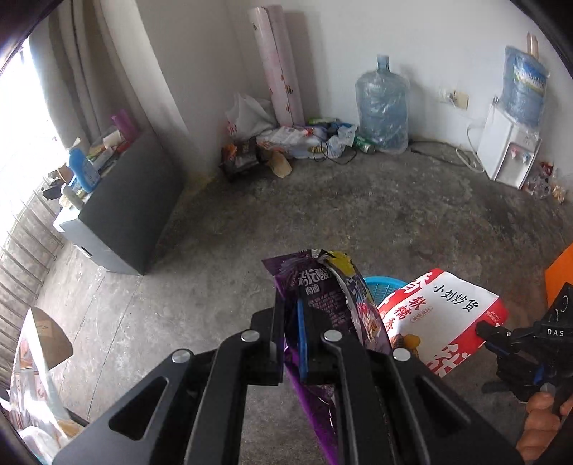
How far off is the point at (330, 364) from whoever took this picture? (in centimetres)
around 6.8 cm
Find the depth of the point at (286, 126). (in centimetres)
around 102.4 cm
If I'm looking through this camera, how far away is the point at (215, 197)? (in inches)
around 37.5 in
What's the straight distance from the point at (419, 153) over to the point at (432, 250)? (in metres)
around 0.596 m
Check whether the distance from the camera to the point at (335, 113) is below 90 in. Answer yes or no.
yes
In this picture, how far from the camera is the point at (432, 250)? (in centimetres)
around 60.0 cm
